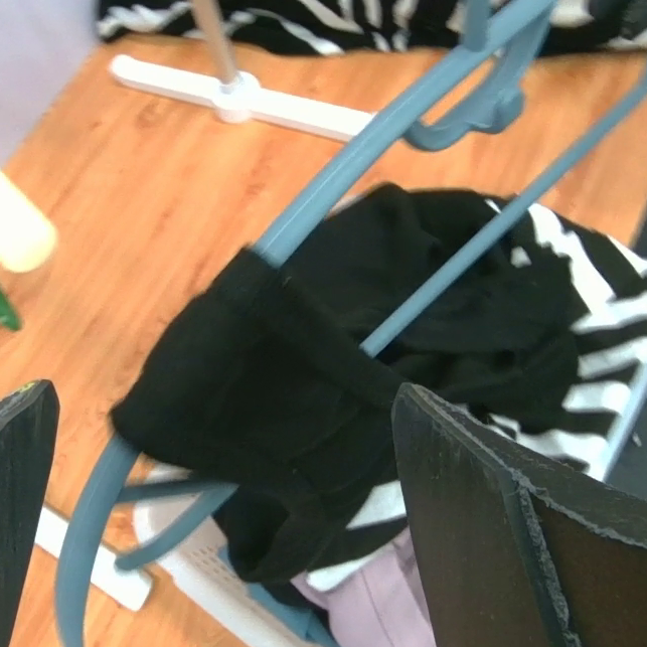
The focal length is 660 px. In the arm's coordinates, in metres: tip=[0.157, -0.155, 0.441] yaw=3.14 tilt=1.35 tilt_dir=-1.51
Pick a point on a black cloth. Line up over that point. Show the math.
Black cloth: pixel (257, 403)
Spot straight below the gripper: (359, 552)
Gap right in the picture ≈ -0.005 m
Gap up in the picture ≈ 0.015 m
Picture right, in the arm's axes = (cos(yaw), sin(yaw)) = (cos(3.14), sin(3.14)) = (-1.000, 0.002)
Picture up, in the arm's axes = (-sin(yaw), cos(yaw)) = (-0.002, -1.000)
Move = gap right × picture right + gap up × picture up = -0.005 × (-1.000, 0.002) + 0.015 × (-0.002, -1.000) = (0.005, -0.015) m
New position = tip + move = (0.157, -0.155) + (0.005, -0.015) = (0.162, -0.170) m
Length of the move = √(0.005² + (-0.015)²) = 0.016 m
Lined up before moving (within 0.02 m)? 0.016 < 0.02, so yes
